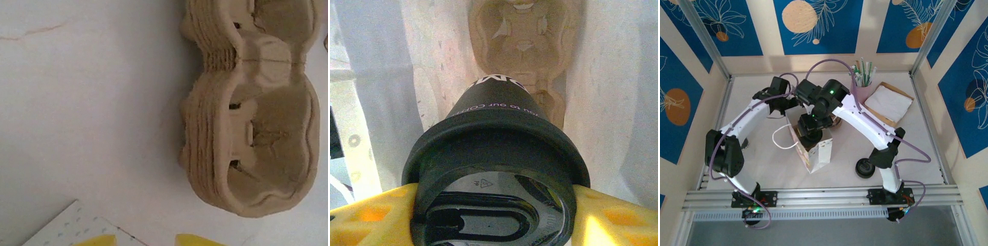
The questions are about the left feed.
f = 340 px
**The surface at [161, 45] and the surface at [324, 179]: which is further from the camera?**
the surface at [324, 179]

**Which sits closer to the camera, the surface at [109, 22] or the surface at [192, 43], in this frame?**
the surface at [109, 22]

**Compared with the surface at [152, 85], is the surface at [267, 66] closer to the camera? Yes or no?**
yes

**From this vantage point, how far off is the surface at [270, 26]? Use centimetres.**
about 27.4 centimeters

